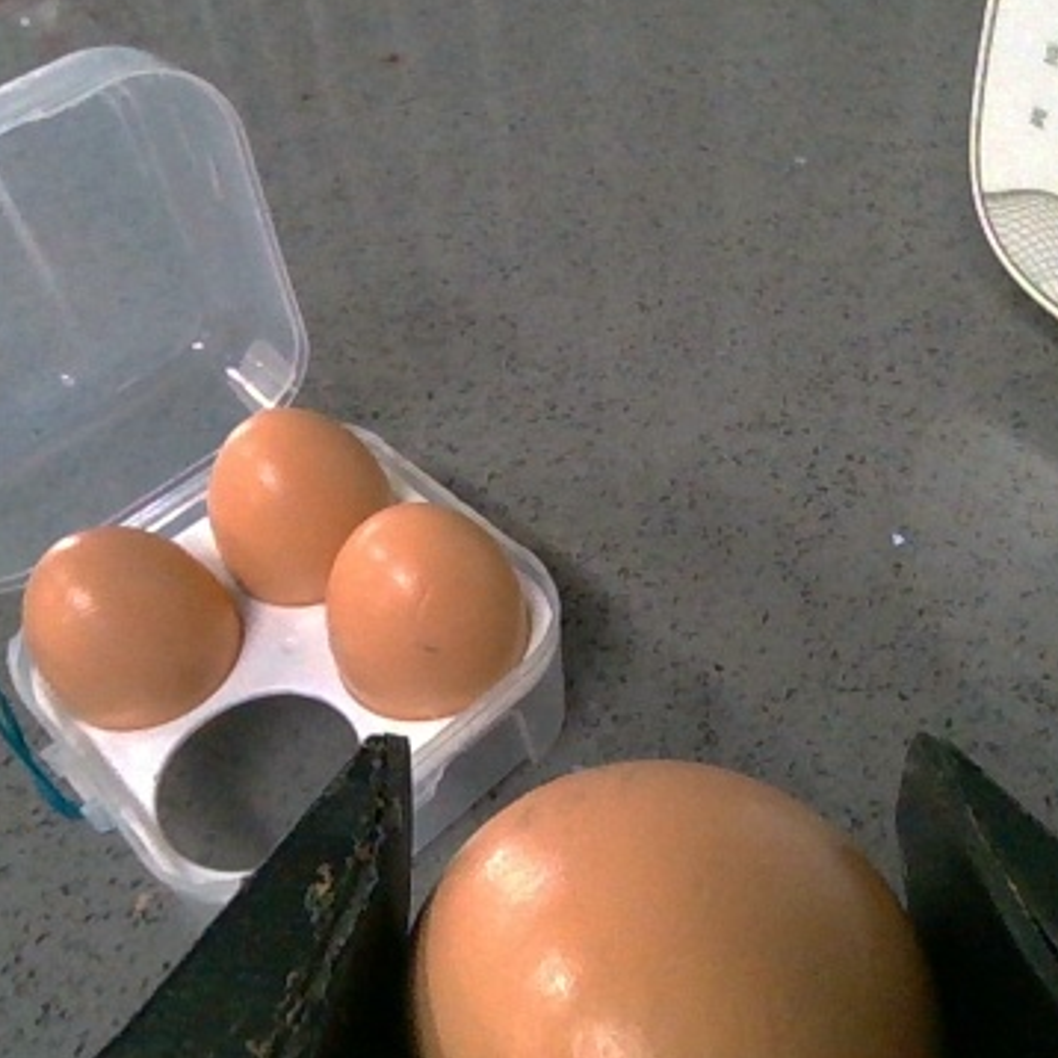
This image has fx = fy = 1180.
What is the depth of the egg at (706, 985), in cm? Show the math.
True span ≈ 3.7 cm
Edge pixels: (409, 985), (929, 985)
Span in pixels = 929 - 409 = 520 px
Depth = focal length × true span / span in pixels = 1180 × 3.7 / 520 = 8.4 cm
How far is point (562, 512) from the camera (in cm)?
32.1
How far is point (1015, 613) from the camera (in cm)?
27.8
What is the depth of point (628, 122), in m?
0.456
